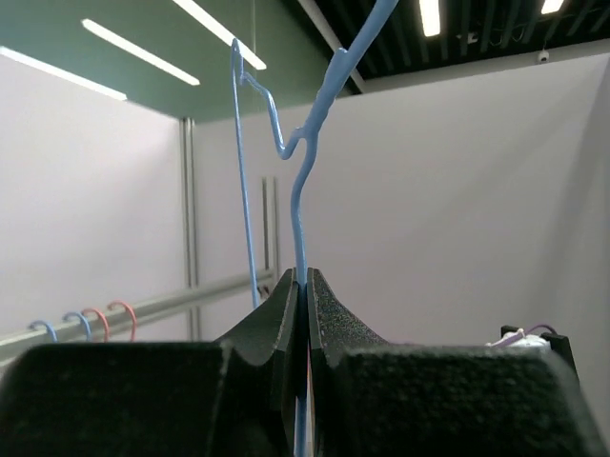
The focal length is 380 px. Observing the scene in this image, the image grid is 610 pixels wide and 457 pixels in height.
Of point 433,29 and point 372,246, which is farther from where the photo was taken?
point 433,29

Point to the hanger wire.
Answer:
(297, 225)

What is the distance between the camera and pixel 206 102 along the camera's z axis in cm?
203.2

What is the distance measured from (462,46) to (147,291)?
10.830 ft

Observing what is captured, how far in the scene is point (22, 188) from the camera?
687mm

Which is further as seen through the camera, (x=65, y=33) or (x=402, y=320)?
(x=65, y=33)

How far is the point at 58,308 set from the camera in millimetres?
738

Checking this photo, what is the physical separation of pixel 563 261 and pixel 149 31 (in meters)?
1.840

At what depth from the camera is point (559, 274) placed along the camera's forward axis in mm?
753

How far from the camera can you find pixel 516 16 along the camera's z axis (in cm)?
270.5

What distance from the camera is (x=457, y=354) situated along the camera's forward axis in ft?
0.107

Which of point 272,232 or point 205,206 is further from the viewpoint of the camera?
point 205,206

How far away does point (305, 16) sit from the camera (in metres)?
2.971

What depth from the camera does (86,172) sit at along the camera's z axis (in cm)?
80.2

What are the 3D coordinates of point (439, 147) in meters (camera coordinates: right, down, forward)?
(0.298, -0.196, 0.835)

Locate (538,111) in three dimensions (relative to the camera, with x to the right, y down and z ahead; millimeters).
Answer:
(479, -253, 764)

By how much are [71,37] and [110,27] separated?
20.1 cm

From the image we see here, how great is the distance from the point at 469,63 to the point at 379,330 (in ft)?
11.017
